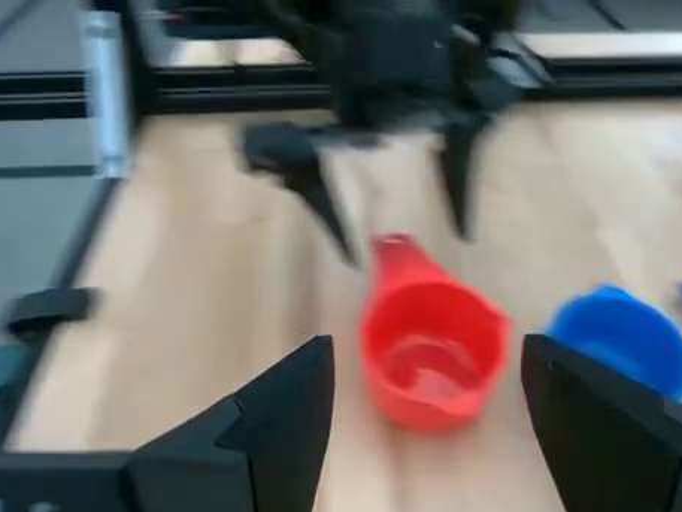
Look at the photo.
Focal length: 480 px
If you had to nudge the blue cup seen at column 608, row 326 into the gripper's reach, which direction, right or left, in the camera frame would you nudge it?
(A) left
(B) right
A
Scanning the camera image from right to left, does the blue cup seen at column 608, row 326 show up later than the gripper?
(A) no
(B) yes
A
